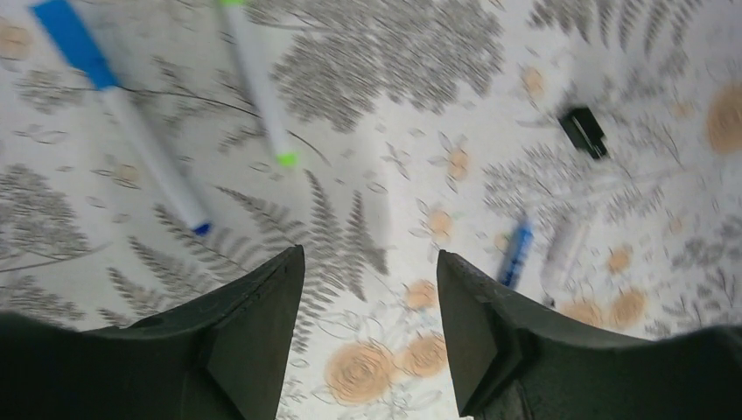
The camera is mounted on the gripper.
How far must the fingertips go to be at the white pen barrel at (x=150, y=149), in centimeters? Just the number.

11.2

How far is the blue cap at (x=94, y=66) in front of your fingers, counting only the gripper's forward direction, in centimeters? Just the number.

6.2

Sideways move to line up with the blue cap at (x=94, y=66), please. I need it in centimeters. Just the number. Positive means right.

-11.2

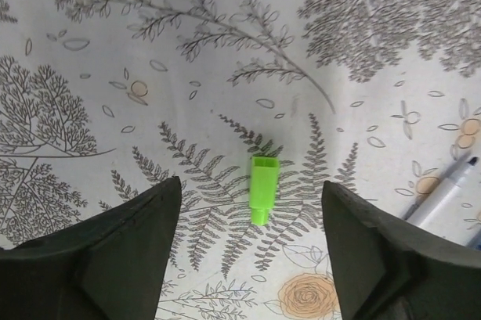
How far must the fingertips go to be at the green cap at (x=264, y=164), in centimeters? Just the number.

2.2

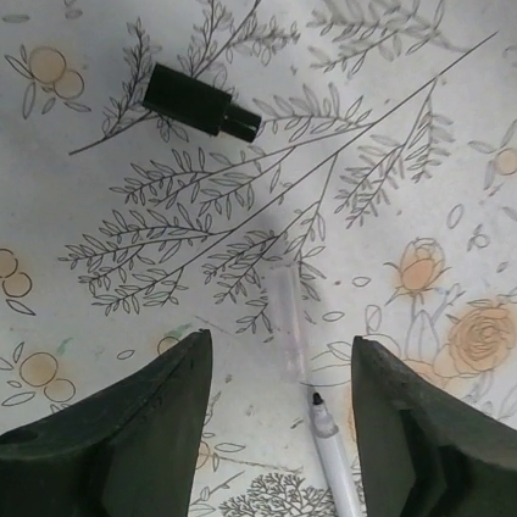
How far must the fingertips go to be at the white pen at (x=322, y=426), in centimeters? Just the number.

5.1

